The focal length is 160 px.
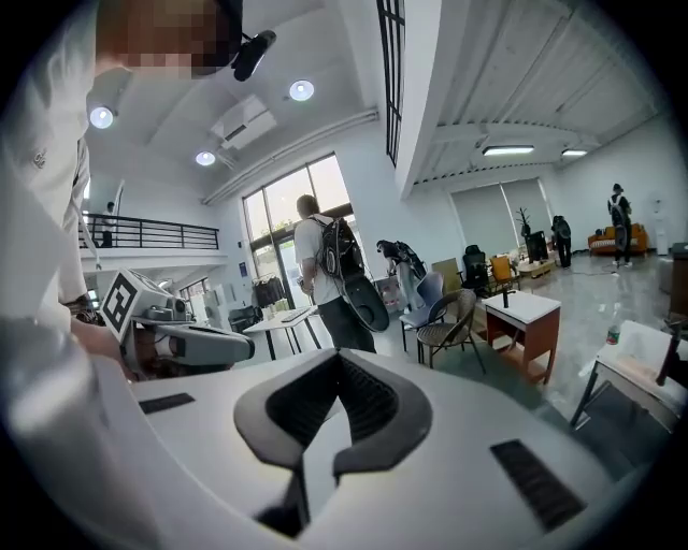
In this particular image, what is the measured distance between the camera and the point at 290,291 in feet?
15.688

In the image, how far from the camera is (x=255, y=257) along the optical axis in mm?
5009

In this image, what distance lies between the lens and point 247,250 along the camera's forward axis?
15.812ft

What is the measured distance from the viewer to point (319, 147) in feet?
12.634

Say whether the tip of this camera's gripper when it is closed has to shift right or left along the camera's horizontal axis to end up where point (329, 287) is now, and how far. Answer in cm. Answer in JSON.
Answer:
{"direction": "left", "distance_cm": 7.4}

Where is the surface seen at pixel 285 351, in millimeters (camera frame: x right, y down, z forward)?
(-906, 1372, 2472)

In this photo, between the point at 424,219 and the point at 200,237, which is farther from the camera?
the point at 200,237

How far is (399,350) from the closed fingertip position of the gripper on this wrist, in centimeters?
207.7

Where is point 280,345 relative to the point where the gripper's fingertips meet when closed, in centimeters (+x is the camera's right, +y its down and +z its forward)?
(-110.9, 136.6, 267.7)

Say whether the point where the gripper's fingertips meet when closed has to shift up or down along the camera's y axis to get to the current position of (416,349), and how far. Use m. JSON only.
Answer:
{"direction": "down", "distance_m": 0.898}

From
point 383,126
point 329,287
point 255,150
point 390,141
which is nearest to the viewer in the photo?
point 329,287

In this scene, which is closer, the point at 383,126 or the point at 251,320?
the point at 383,126

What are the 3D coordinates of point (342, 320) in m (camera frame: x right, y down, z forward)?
(0.020, 0.410, 1.270)

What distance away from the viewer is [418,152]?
178.9 cm

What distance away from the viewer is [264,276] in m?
4.838

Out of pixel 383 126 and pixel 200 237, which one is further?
pixel 200 237

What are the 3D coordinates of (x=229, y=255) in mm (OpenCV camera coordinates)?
(-3727, -484, 4895)

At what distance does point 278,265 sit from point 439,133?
477.8 centimetres

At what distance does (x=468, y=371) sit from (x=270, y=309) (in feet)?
15.676

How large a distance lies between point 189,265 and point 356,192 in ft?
17.040

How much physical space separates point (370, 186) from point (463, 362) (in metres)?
3.875

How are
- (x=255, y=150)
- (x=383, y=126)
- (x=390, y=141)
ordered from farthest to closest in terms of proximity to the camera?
(x=255, y=150)
(x=383, y=126)
(x=390, y=141)

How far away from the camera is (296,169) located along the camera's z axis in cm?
435.3

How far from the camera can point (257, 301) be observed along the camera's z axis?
177.48 inches

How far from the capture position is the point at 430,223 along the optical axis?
341.0 cm

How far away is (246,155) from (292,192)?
1.904 meters

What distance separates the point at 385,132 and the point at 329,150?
1.576m
